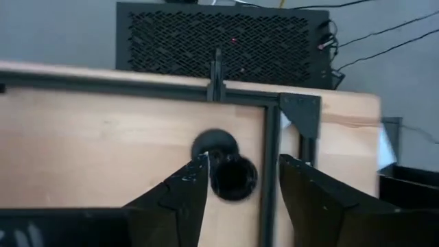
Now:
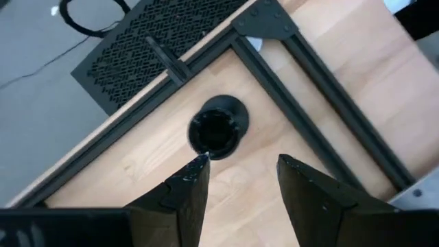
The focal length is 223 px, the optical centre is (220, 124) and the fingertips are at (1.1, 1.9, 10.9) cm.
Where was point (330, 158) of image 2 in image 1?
[266, 235]
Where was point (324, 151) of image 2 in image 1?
[266, 229]
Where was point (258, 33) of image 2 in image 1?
[291, 117]
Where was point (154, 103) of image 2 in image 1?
[175, 95]
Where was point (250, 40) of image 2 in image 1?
[282, 115]
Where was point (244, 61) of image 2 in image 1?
[266, 125]
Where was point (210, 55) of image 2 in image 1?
[247, 100]
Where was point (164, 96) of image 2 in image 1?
[187, 96]
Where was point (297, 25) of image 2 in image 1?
[318, 134]
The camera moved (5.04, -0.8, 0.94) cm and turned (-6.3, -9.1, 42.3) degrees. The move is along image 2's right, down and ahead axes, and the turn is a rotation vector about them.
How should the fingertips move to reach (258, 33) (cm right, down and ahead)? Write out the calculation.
In image 1: (291, 117)
Lens distortion: small
Without the rotation = (291, 117) rotated by (6.3, 9.1, -42.3) degrees = (296, 30)
Shift in x = 296 − 258 = 38 px
Pixels from centre = 296 − 220 = 76 px
Depth = (focal length × move right − pixels from centre × move ahead) ÷ shift = (223 × 5.04 − 76 × 0.94) ÷ 38 = (1123.92 − 71.44) ÷ 38 = 1052.48 ÷ 38 = 27.7 cm
Right of the camera = (x − centre x) × depth ÷ focal length = (258 − 220) × 27.7 ÷ 223 = 4.7 cm
Down from the camera = (y − centre y) × depth ÷ focal length = (33 − 124) × 27.7 ÷ 223 = -11.3 cm
From the fingertips = (right, down, depth) − fingertips = (4.7, -11.3, 27.7) − (1.1, 1.9, 10.9) = (3.6, -13.2, 16.8) cm
Would closing now pinch that exact spot? no
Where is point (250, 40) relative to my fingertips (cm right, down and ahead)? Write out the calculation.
In image 1: (282, 115)
Lens distortion: small
Without the rotation = (282, 115) rotated by (6.3, 9.1, -42.3) degrees = (287, 36)
Shift in x = 287 − 250 = 37 px
Pixels from centre = 287 − 220 = 67 px
Depth = (focal length × move right − pixels from centre × move ahead) ÷ shift = (223 × 5.04 − 67 × 0.94) ÷ 37 = (1123.92 − 62.98) ÷ 37 = 1060.94 ÷ 37 = 28.7 cm
Right of the camera = (x − centre x) × depth ÷ focal length = (250 − 220) × 28.7 ÷ 223 = 3.9 cm
Down from the camera = (y − centre y) × depth ÷ focal length = (40 − 124) × 28.7 ÷ 223 = -10.8 cm
From the fingertips = (right, down, depth) − fingertips = (3.9, -10.8, 28.7) − (1.1, 1.9, 10.9) = (2.8, -12.7, 17.8) cm
Would closing now pinch that exact spot? no
